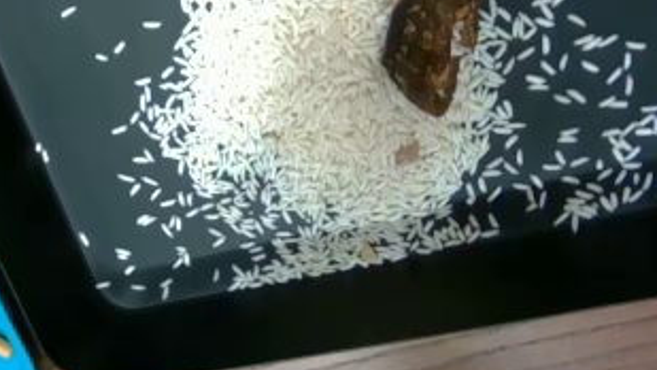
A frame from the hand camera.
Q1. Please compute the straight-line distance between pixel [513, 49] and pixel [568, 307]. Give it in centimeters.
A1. approx. 9.3 cm

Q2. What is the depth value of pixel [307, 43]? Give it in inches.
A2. approx. 9.7 in

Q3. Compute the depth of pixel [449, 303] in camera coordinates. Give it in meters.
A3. approx. 0.274 m

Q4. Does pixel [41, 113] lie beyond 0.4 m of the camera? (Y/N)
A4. N

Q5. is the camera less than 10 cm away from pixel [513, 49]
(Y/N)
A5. N

